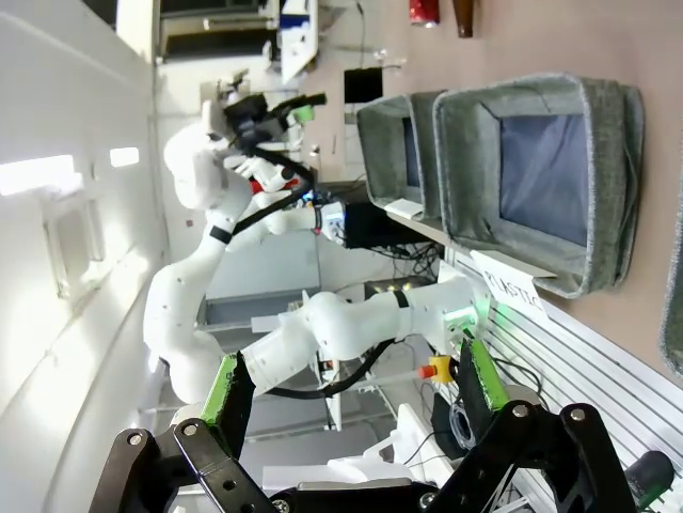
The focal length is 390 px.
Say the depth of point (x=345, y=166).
Roughly 6.6ft.

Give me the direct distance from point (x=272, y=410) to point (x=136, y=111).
Roughly 12.6ft in a straight line.

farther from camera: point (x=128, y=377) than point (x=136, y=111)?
No.

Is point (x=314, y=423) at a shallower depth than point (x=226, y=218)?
No.

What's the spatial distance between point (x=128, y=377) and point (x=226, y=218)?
Straight line: 9.8ft.

